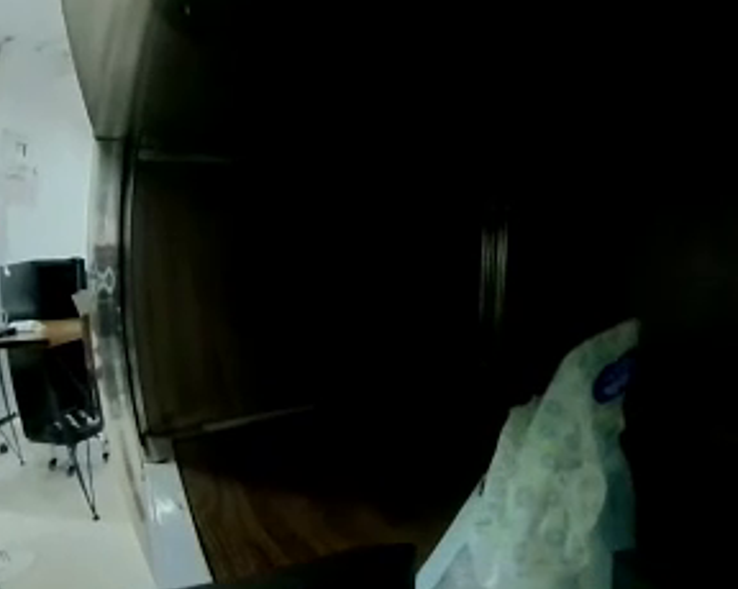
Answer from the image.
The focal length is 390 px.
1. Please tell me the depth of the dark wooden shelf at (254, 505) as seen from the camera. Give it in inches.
roughly 8.1 in
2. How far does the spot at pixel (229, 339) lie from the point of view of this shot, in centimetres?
roughly 34.4 cm
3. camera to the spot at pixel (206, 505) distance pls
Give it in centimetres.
roughly 21.0 cm
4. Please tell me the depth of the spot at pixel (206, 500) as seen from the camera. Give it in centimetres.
roughly 21.5 cm
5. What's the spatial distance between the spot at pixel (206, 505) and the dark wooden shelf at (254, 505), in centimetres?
roughly 3.0 cm
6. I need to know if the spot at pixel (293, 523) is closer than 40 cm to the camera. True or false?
true
